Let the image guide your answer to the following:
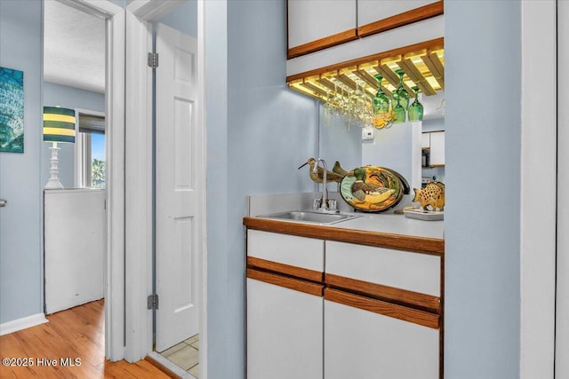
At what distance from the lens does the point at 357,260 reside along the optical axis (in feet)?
3.60

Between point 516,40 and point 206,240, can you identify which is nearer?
point 516,40

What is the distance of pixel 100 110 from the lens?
5.12m

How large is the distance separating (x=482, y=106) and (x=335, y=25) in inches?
37.0

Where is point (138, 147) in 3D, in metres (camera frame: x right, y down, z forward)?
(-0.84, -0.24, 1.84)

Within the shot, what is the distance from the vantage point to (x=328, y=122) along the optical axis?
195 cm

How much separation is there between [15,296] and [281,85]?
227cm

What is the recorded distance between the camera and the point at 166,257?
1961 millimetres

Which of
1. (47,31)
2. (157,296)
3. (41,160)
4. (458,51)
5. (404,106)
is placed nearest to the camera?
(458,51)

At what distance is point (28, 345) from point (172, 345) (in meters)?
0.88

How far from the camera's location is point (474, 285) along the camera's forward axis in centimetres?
78

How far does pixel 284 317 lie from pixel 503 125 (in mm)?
1009

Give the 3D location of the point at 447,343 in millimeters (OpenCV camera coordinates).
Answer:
(423, 399, 829)

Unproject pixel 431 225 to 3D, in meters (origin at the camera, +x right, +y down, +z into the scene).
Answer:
(0.56, 0.14, 1.21)

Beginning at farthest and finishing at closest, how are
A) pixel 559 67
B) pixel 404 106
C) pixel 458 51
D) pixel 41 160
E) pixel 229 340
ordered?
1. pixel 41 160
2. pixel 404 106
3. pixel 229 340
4. pixel 458 51
5. pixel 559 67

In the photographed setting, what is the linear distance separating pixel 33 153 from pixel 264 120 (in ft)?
5.98

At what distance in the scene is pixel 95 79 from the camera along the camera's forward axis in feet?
14.5

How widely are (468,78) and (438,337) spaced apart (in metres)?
0.72

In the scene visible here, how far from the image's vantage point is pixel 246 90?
1449 mm

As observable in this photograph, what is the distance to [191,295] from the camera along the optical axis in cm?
211

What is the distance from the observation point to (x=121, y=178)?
6.07 feet

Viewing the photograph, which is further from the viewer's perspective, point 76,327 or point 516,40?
point 76,327

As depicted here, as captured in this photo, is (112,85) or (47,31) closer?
(112,85)
